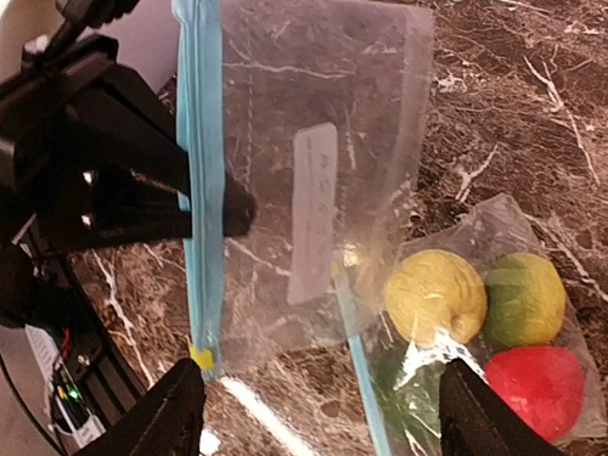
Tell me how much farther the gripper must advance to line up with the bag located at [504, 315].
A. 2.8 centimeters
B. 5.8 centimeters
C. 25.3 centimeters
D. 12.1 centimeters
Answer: D
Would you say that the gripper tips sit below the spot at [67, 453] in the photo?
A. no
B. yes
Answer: A
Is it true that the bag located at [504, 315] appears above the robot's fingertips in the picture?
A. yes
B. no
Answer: A
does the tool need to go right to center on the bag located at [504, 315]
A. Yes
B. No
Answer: A
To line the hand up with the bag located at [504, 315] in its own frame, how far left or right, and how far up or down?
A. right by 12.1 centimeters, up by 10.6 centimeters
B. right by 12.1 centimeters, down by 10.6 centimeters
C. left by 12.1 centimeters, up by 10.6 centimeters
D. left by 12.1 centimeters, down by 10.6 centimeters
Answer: B
